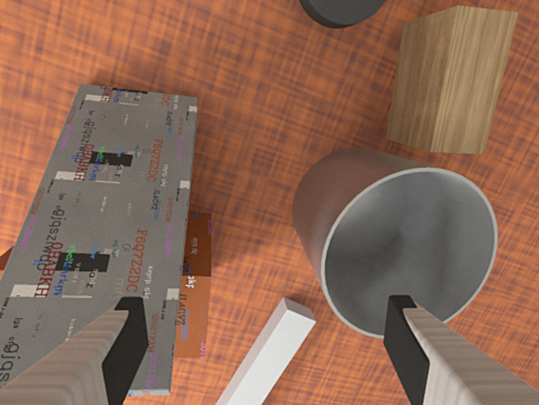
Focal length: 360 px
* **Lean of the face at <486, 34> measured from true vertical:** 90°
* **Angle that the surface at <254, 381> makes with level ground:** 0°
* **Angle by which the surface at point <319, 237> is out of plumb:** 2°
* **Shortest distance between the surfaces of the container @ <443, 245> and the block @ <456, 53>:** 0.3 inches
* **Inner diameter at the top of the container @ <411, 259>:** 4.1 inches
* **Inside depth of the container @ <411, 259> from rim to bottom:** 3.7 inches
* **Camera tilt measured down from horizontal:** 70°
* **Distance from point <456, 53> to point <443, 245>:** 5.0 inches
